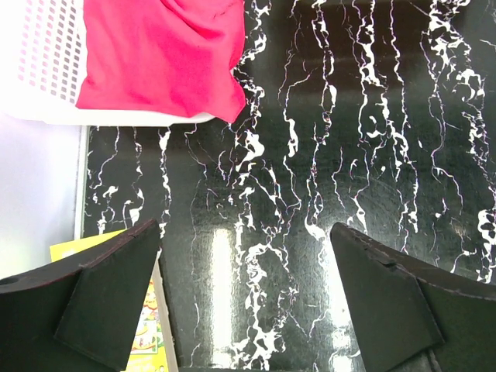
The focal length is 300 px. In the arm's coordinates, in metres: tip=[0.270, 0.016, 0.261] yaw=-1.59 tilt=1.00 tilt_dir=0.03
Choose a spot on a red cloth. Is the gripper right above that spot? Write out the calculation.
Red cloth: pixel (163, 56)
Spot straight below the gripper: (259, 228)
Gap right in the picture ≈ -0.094 m
Gap up in the picture ≈ 0.169 m
Picture right, in the arm's axes = (cos(yaw), sin(yaw)) = (cos(-1.59), sin(-1.59)) = (-0.019, -1.000)
Picture up, in the arm's axes = (-sin(yaw), cos(yaw)) = (1.000, -0.019)
Move = gap right * picture right + gap up * picture up = -0.094 * (-0.019, -1.000) + 0.169 * (1.000, -0.019) = (0.171, 0.091) m
Target = tip + move = (0.270, 0.016) + (0.171, 0.091) = (0.441, 0.107) m
Length of the move = sqrt(0.171^2 + 0.091^2) = 0.194 m
Lined up (within 0.02 m)? 0.194 >= 0.02, so no
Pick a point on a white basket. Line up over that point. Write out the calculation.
White basket: pixel (43, 52)
Spot straight below the gripper: (259, 228)
Gap right in the picture ≈ -0.267 m
Gap up in the picture ≈ 0.212 m
Picture right, in the arm's axes = (cos(yaw), sin(yaw)) = (cos(-1.59), sin(-1.59)) = (-0.019, -1.000)
Picture up, in the arm's axes = (-sin(yaw), cos(yaw)) = (1.000, -0.019)
Move = gap right * picture right + gap up * picture up = -0.267 * (-0.019, -1.000) + 0.212 * (1.000, -0.019) = (0.217, 0.263) m
Target = tip + move = (0.270, 0.016) + (0.217, 0.263) = (0.487, 0.279) m
Length of the move = sqrt(0.217^2 + 0.263^2) = 0.341 m
Already lined up (within 0.02 m)? 0.341 >= 0.02, so no
